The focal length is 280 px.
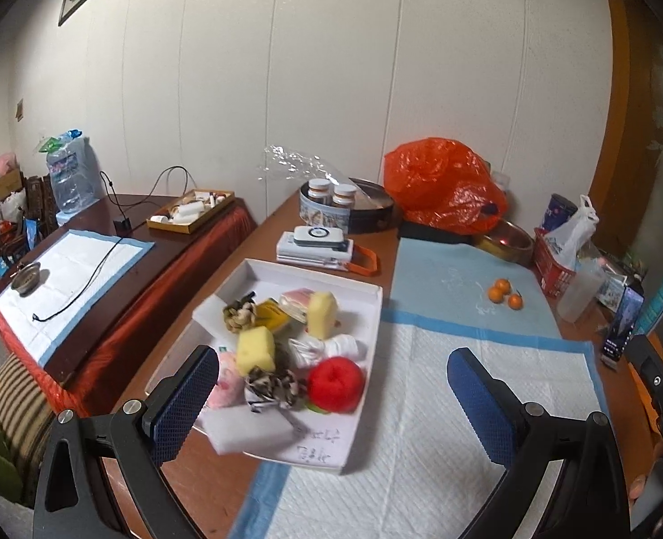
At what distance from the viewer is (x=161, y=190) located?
1035 millimetres

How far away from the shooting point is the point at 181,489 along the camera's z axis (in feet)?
0.642

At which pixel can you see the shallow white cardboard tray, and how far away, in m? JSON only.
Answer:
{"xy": [264, 269], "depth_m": 0.489}

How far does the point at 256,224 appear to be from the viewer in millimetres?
1049

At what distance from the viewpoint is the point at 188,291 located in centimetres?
68.3

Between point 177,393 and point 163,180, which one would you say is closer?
point 177,393

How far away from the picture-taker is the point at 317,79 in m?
0.699

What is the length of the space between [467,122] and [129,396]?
0.995 meters

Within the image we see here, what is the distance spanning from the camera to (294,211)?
752 millimetres

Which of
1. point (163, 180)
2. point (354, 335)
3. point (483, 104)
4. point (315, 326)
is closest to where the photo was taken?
point (315, 326)

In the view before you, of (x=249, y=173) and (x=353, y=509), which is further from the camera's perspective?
(x=249, y=173)

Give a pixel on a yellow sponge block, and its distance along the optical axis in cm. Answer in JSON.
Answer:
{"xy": [256, 351], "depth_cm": 30.1}

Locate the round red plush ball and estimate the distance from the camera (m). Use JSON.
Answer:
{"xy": [336, 383], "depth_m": 0.287}

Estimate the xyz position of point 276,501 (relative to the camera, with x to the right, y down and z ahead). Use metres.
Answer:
(-0.059, 0.242, 0.210)

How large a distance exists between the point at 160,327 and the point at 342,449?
20.95 inches

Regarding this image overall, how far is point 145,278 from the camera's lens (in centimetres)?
58.0

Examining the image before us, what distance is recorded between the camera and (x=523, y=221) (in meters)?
0.779

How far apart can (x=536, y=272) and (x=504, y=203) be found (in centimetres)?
22.3

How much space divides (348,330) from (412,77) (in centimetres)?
71.9

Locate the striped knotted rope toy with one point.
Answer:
[271, 386]

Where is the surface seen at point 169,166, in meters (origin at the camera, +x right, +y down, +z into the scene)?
(-0.685, -0.439, 0.971)
